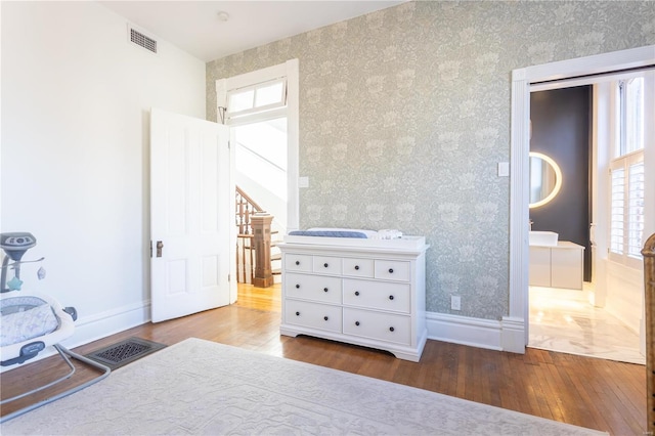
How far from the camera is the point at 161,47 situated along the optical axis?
335cm

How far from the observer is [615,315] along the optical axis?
322 cm

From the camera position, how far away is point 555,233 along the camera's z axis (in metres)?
4.48

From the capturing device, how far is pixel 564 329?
291cm

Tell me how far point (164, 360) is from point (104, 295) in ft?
3.54

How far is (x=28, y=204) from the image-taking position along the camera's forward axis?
231cm

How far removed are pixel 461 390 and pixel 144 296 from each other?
305 cm

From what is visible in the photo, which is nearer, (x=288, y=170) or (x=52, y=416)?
(x=52, y=416)

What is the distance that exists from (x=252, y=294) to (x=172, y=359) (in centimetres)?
195

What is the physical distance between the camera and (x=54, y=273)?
8.15 feet

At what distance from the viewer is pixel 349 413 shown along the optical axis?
1684mm

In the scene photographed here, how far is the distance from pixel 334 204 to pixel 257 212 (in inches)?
89.8

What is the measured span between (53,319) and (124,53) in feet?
8.17

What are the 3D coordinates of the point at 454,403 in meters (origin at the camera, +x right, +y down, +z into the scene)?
(0.73, 1.07, 1.77)

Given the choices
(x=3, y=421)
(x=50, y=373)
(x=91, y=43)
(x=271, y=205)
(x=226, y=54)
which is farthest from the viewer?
(x=271, y=205)

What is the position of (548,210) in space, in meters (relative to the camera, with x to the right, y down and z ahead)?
(3.39, -0.12, 4.73)

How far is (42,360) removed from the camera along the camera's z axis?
2334 millimetres

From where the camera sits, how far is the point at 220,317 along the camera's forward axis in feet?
10.8

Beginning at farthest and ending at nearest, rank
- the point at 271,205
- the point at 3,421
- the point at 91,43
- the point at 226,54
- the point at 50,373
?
the point at 271,205
the point at 226,54
the point at 91,43
the point at 50,373
the point at 3,421

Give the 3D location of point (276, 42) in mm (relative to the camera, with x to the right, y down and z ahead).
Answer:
(-564, -1955, 3426)

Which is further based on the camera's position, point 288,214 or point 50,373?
point 288,214

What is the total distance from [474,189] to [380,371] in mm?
1632

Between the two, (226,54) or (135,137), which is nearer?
(135,137)
